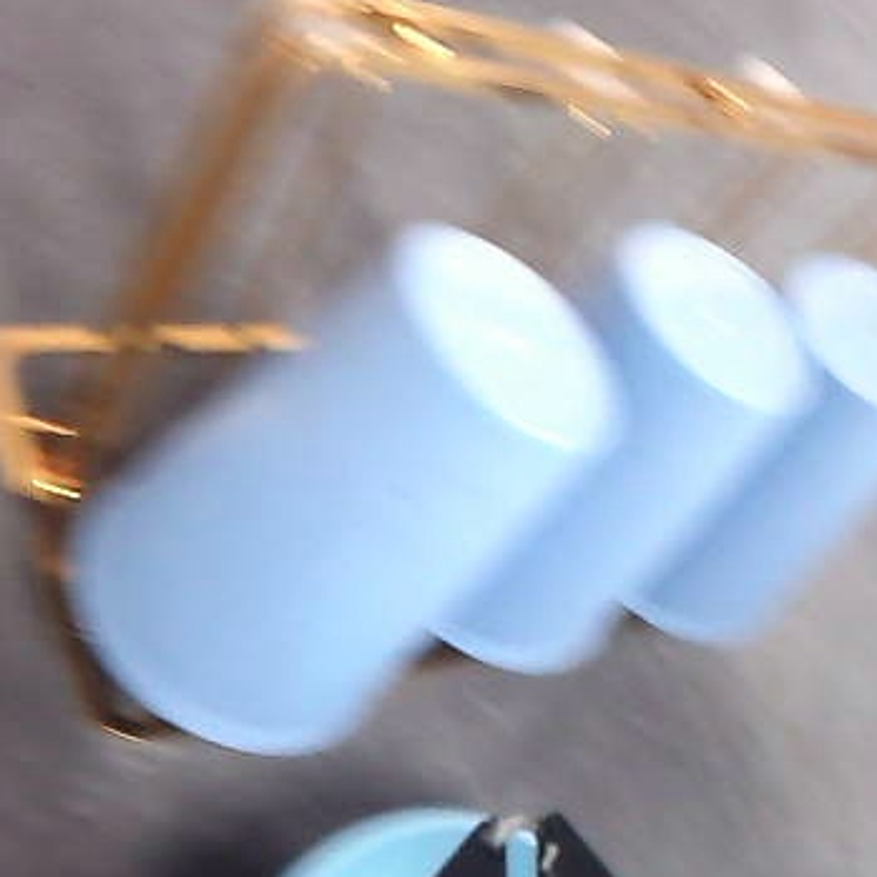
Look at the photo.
- tcp to the cup located at x=265, y=566 along the approach axis, how far
(1) 0.12 m
(2) 0.18 m
- (1) 0.12 m
- How much left-right adjustment before the fingers are lined up with the cup located at x=265, y=566?
(1) 0.05 m right
(2) 0.05 m left
- (2) 0.05 m left
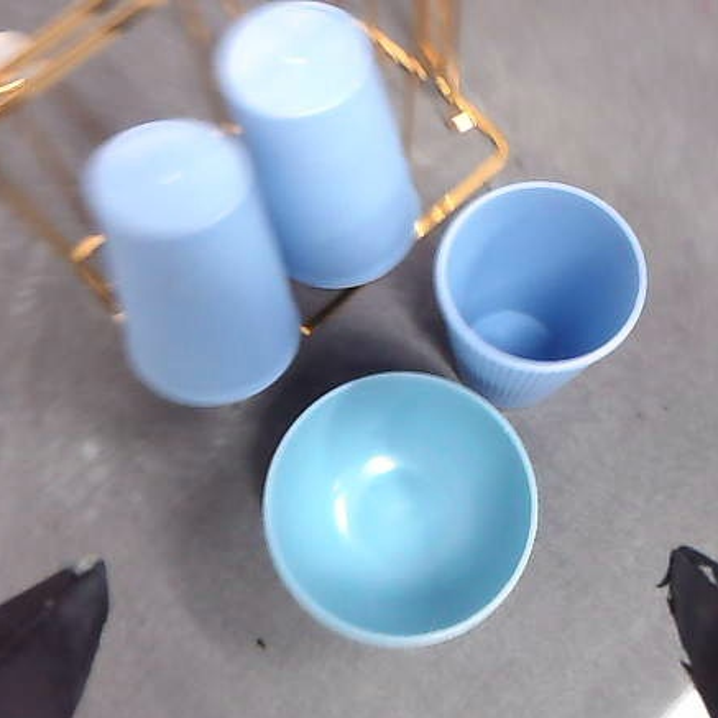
- tcp to the cup located at x=539, y=275 along the approach axis, how far
(1) 0.14 m
(2) 0.47 m
(3) 0.08 m
(4) 0.26 m
- (4) 0.26 m
- How much left-right adjustment before the fingers are lined up with the cup located at x=539, y=275?
(1) 0.07 m right
(2) 0.07 m left
- (1) 0.07 m right
